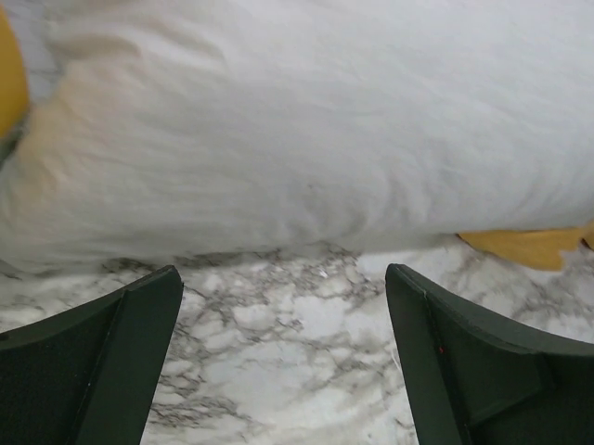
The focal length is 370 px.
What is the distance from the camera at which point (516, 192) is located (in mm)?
263

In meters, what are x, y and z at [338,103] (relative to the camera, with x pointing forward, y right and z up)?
(0.162, 0.017, 0.055)

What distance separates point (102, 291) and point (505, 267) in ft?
1.613

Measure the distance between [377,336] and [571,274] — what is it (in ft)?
1.327

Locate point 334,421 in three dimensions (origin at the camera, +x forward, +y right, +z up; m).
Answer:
(0.334, 0.032, -0.179)

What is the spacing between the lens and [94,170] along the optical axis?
162mm

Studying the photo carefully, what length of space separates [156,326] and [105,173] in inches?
3.22

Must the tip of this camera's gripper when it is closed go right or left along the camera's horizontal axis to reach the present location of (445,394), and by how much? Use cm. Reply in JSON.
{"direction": "right", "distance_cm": 4.4}

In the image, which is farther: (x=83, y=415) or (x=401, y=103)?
(x=401, y=103)

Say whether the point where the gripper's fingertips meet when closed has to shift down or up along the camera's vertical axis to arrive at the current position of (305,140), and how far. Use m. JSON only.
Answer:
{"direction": "up", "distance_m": 0.059}

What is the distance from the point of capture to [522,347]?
65 mm

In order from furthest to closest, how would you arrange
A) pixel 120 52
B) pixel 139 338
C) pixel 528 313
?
1. pixel 528 313
2. pixel 120 52
3. pixel 139 338

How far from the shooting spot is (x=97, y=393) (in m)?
0.086

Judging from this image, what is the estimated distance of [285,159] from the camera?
0.565ft

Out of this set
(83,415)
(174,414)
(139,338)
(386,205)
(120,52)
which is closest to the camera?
(83,415)

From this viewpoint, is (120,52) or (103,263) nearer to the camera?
(120,52)

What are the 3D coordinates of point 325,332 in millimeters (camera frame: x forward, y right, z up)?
(352, 24, -101)

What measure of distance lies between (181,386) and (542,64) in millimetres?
323

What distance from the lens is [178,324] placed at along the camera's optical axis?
0.963 ft

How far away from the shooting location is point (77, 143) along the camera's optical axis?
159 millimetres

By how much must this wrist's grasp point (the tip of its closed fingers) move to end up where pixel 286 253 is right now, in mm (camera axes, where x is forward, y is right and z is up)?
(205, -6, -7)

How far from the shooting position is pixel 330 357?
0.348 m

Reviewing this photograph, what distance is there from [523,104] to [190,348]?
288mm

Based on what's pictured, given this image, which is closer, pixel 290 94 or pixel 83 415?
pixel 83 415

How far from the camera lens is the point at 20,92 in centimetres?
18.3

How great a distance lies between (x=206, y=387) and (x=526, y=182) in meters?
0.288

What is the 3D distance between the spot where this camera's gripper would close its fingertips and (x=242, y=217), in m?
0.060
